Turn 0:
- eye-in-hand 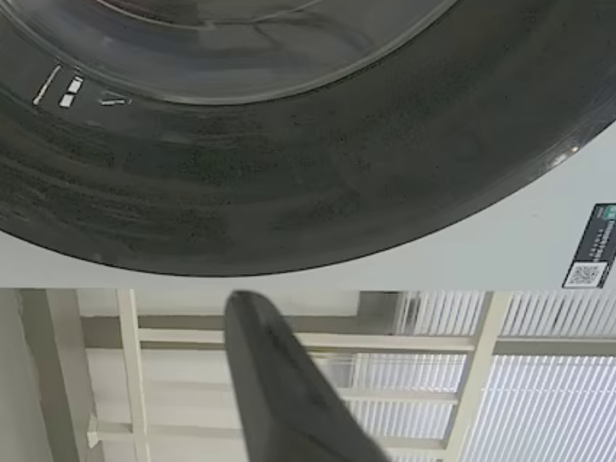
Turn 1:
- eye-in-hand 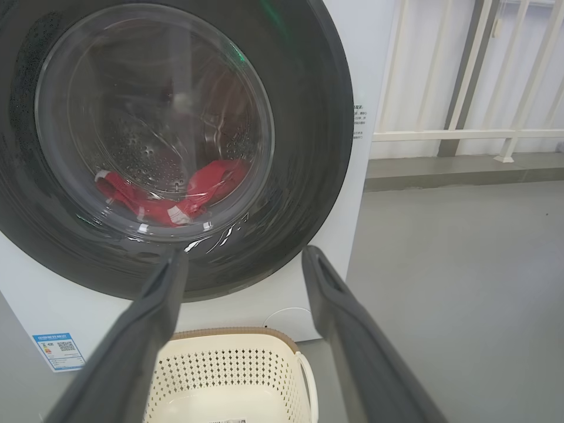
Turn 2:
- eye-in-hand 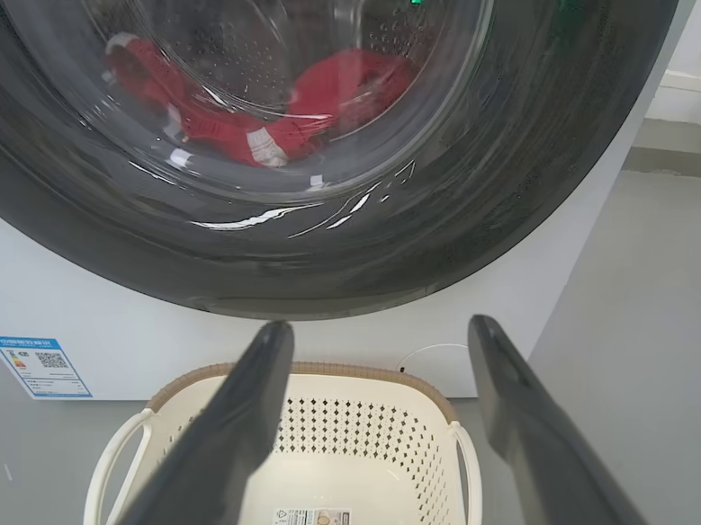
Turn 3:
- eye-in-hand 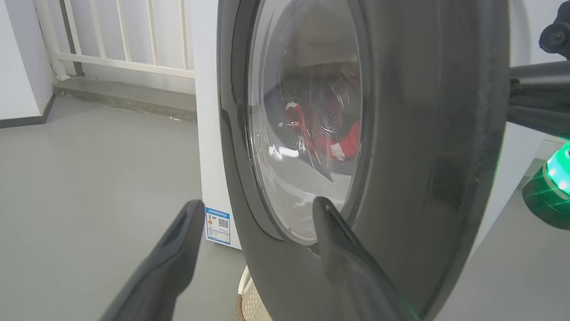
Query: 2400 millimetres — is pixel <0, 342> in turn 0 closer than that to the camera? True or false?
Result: True.
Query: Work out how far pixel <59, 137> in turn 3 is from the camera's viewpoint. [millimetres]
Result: It's 1018 millimetres away.
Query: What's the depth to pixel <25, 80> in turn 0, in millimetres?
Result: That's 379 millimetres.
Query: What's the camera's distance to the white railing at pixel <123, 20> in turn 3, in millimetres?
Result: Looks like 1282 millimetres.
